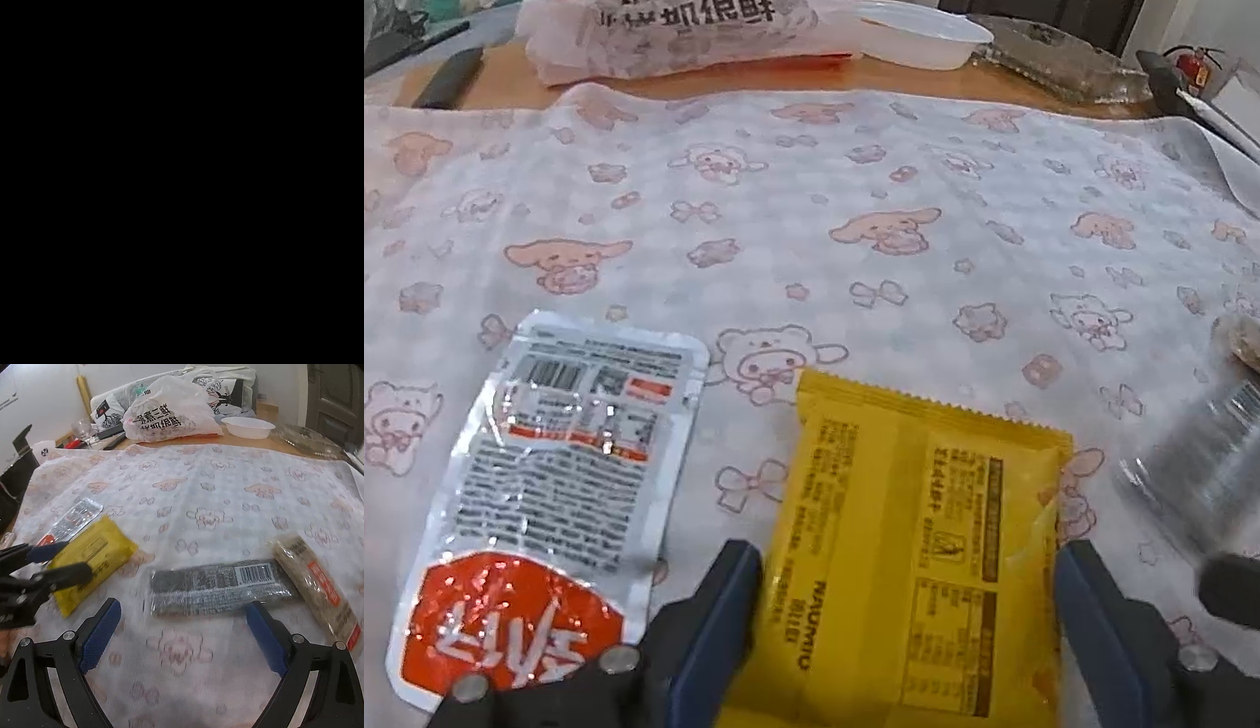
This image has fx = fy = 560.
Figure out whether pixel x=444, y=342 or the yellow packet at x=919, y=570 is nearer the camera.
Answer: Looking at the yellow packet at x=919, y=570 and pixel x=444, y=342, the camera sits closer to the yellow packet at x=919, y=570.
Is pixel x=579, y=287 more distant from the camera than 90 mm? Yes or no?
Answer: Yes
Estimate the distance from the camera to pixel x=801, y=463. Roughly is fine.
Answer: The distance between the lens and pixel x=801, y=463 is 133 mm.
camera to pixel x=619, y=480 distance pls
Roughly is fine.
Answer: In camera coordinates, pixel x=619, y=480 has a depth of 139 mm.
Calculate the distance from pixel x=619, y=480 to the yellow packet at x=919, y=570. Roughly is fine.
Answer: A straight line from pixel x=619, y=480 to the yellow packet at x=919, y=570 would be 80 mm long.
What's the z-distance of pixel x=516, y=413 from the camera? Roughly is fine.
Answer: Pixel x=516, y=413 is at a depth of 148 mm.
